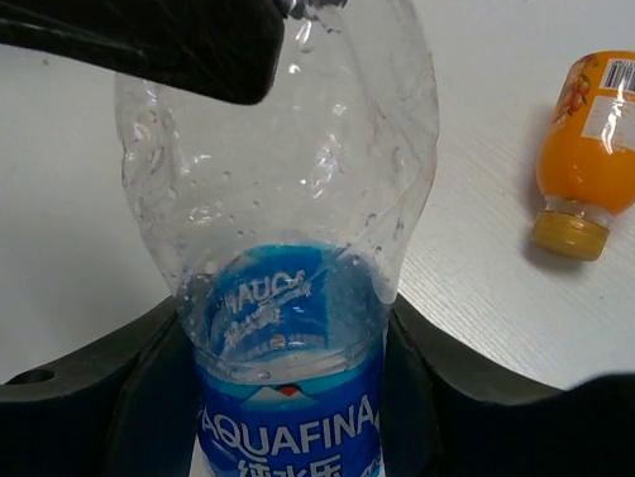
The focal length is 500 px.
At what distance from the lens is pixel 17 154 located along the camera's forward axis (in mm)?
392

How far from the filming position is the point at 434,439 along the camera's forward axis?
70mm

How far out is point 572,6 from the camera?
0.387 meters

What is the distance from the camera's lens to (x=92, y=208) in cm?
36.6

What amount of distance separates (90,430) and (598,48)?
0.426 meters

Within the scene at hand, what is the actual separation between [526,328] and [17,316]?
33.9 centimetres

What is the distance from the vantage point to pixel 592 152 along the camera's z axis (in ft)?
0.911

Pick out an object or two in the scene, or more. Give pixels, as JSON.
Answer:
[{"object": "Aquafina bottle", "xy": [289, 304]}]

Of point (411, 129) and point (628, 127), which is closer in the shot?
point (628, 127)

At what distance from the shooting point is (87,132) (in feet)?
1.286

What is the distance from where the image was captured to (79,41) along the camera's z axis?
0.064 meters

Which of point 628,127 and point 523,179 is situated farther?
point 523,179

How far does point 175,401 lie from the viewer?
10.3cm

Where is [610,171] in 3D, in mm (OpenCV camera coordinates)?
(163, -37, 275)

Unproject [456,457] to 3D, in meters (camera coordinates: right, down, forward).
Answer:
(0.017, 0.027, 0.061)

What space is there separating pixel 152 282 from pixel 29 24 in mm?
292

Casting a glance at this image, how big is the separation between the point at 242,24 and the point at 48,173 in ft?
1.230

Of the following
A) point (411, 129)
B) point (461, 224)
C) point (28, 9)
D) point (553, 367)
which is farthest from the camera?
point (411, 129)
